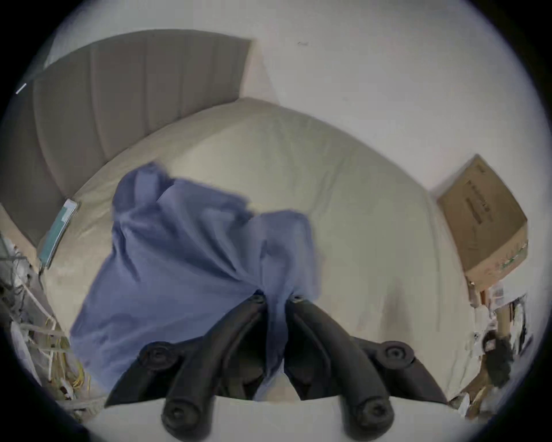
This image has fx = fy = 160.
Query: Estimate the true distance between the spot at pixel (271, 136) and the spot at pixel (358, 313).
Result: Roughly 53.2 centimeters.
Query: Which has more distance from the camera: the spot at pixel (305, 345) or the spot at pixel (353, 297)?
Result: The spot at pixel (353, 297).
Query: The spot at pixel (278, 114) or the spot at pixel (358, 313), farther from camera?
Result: The spot at pixel (278, 114).
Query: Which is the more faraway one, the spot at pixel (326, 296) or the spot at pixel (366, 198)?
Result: The spot at pixel (366, 198).
